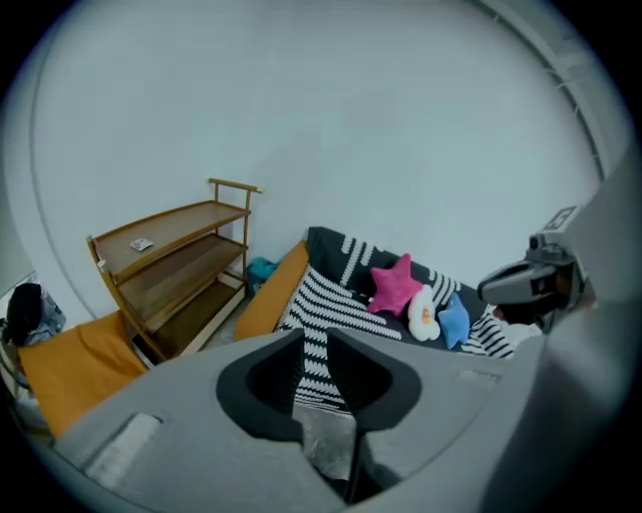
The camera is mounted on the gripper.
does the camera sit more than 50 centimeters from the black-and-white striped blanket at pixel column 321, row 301 yep
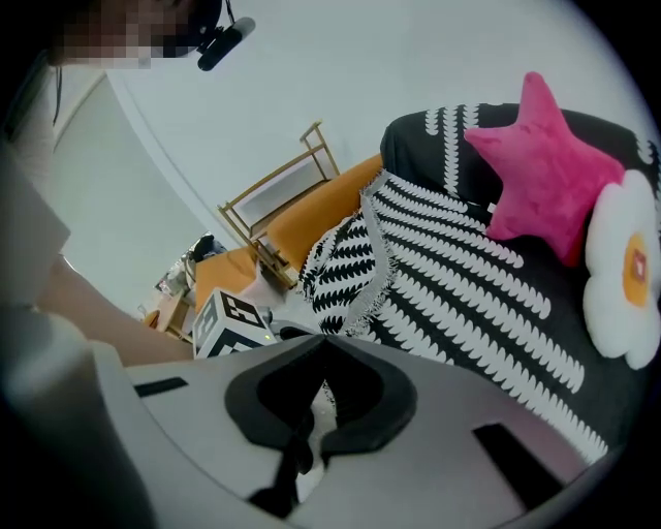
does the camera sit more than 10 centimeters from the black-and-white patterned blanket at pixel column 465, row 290 yep
